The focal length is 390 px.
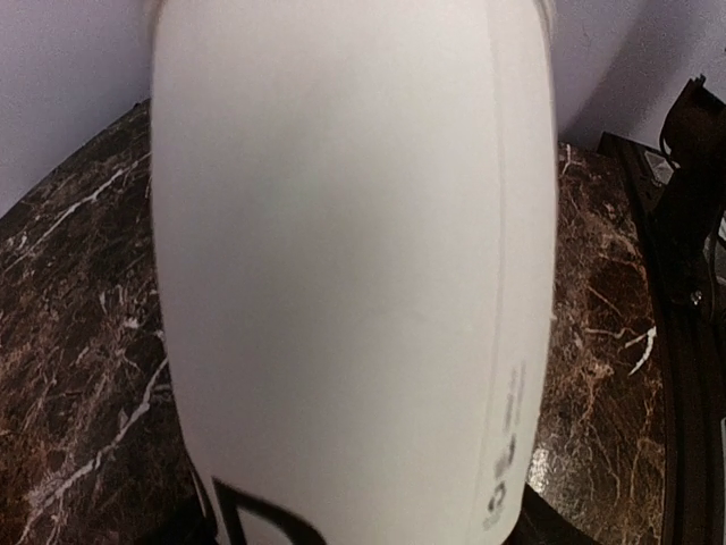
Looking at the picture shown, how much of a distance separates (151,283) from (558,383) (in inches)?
11.84

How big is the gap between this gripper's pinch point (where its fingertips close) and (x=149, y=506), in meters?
0.159

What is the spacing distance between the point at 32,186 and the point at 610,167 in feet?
2.524

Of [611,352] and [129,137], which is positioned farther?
[129,137]

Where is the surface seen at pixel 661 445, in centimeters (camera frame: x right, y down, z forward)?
(19.9, 11.0, 17.9)

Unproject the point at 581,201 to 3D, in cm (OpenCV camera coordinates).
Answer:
(22.8, -7.2, 34.0)

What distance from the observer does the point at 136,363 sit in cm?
23.1

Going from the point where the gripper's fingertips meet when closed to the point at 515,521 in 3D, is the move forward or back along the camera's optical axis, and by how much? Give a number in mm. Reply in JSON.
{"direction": "back", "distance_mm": 35}

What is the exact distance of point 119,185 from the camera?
371mm

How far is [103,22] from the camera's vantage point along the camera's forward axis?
17.01 inches

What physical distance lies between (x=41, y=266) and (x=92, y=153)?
0.216m

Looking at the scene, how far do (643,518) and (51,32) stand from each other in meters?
0.792

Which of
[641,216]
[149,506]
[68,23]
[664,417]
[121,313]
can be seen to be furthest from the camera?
[68,23]

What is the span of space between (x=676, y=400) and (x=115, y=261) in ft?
1.491

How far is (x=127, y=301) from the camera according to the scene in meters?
0.266

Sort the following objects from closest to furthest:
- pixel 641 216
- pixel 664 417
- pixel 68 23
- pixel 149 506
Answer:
pixel 149 506 → pixel 664 417 → pixel 641 216 → pixel 68 23

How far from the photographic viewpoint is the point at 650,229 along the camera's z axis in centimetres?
30.1

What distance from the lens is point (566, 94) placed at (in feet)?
1.431

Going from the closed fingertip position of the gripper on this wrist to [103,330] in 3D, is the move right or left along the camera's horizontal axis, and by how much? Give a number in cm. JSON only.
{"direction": "left", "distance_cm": 18.8}

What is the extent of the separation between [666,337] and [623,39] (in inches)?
15.01

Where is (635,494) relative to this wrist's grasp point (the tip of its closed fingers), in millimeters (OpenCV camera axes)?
(165, 76, 70)

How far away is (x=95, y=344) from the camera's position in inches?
9.42

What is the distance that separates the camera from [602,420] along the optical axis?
0.197m

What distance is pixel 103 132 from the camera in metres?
0.477

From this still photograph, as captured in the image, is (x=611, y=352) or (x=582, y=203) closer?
(x=611, y=352)

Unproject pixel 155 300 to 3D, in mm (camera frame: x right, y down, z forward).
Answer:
(-148, 20, 266)

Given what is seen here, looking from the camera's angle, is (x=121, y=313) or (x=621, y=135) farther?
(x=621, y=135)
